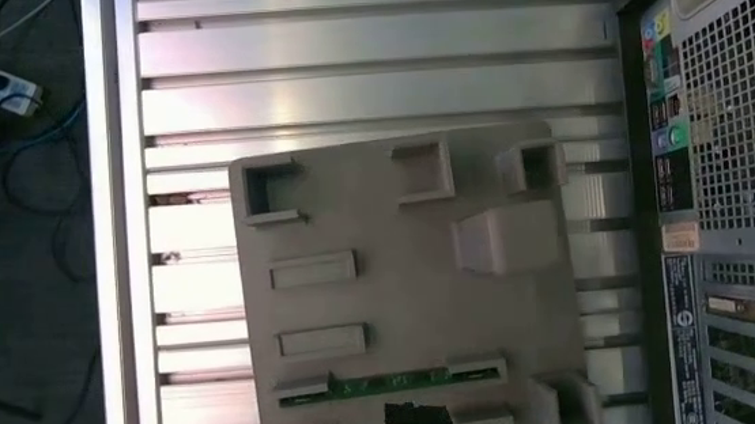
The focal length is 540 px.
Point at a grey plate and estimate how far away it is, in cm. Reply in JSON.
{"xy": [411, 298], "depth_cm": 35.2}
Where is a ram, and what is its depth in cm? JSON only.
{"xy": [387, 385], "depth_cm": 34.4}
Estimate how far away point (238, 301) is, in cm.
35.7
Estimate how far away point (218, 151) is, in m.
0.36
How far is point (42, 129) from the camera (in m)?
1.16
